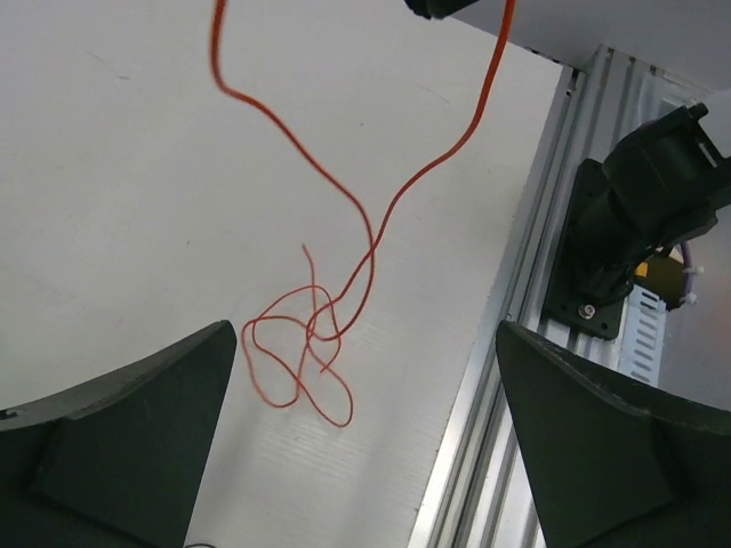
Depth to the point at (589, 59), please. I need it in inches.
I'd say 23.6 in.

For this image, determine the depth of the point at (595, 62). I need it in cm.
Approximately 57.3 cm.

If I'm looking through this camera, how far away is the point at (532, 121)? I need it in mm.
510 mm.

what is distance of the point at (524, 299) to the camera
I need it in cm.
41.5 cm or so.

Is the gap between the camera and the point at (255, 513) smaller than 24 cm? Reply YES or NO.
NO

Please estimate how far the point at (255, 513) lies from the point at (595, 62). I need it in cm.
Straight line: 63.7 cm.

